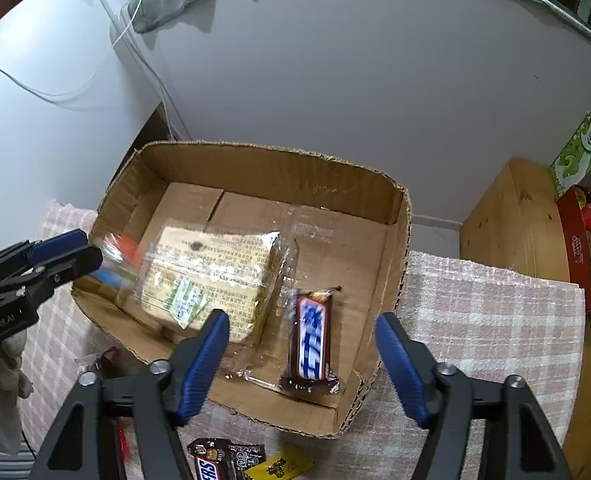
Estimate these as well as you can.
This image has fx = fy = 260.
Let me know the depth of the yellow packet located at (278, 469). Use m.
Around 0.144 m.

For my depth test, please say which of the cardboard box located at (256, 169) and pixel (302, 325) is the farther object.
The cardboard box located at (256, 169).

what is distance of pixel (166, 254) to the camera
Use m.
Around 0.199 m.

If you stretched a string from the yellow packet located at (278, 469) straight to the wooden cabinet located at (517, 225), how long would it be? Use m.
Around 0.661 m.

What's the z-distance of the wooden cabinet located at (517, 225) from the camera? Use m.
Around 0.460 m.

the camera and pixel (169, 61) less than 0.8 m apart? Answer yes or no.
Yes.

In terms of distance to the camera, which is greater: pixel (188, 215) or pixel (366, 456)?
Pixel (188, 215).

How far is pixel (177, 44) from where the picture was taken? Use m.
Around 0.438 m.

